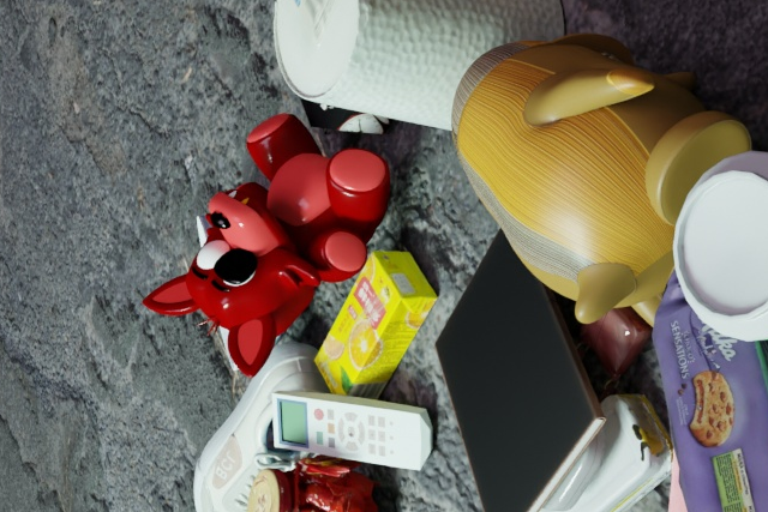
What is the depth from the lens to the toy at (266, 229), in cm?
89.0
